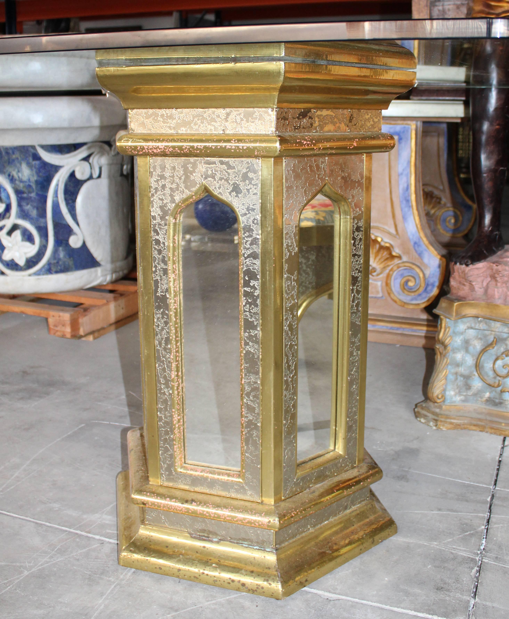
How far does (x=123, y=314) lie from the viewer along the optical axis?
235cm

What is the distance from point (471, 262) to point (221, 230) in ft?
2.86

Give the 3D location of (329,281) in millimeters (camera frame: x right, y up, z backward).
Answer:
(118, 44, -1005)

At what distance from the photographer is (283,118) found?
0.83 m

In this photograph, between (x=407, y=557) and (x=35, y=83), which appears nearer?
(x=407, y=557)

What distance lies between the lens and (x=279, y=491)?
37.9 inches

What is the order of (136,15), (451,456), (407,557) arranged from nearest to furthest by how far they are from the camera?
(407,557)
(451,456)
(136,15)

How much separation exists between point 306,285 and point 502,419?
30.7 inches

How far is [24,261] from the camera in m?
2.23

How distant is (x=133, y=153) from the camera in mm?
890

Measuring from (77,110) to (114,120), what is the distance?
0.21 meters

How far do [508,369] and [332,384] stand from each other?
661mm

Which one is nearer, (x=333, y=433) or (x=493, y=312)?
(x=333, y=433)

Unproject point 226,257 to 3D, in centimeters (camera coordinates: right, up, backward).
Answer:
(-4, 7, -91)

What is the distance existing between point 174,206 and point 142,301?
0.51 feet

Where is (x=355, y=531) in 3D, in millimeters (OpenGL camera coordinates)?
(167, -369, -1066)

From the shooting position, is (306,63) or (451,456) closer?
(306,63)

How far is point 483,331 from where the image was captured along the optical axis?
1.53 metres

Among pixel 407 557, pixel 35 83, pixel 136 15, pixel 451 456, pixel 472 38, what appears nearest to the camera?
pixel 472 38

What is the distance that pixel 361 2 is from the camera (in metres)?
6.34

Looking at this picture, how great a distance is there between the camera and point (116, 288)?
8.13 feet

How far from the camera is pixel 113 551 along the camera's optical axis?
3.50 feet

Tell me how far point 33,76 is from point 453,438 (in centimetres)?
161
